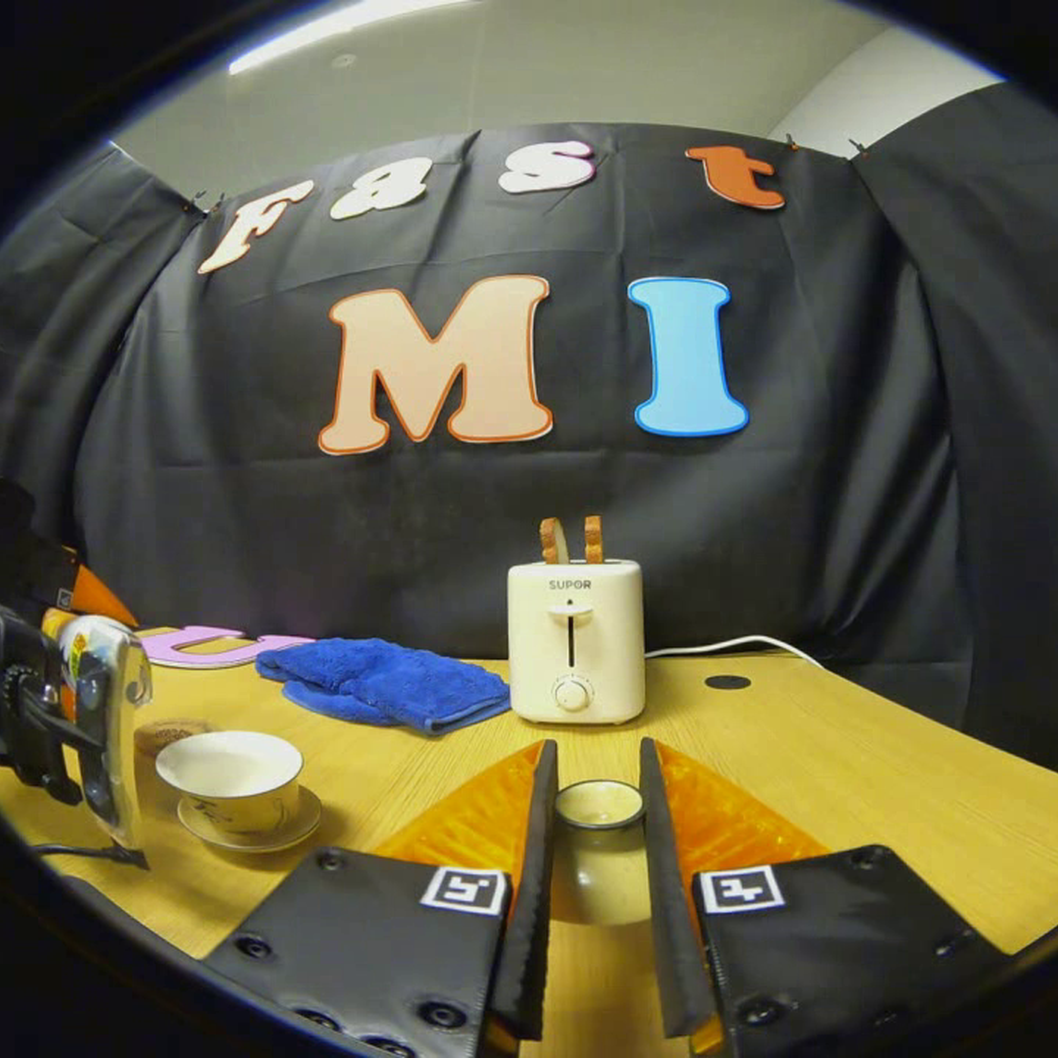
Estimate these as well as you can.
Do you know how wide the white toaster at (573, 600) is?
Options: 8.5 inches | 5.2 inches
5.2 inches
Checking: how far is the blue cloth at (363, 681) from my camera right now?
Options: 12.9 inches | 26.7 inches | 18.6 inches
18.6 inches
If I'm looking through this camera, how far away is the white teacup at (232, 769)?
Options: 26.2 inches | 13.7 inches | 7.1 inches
7.1 inches
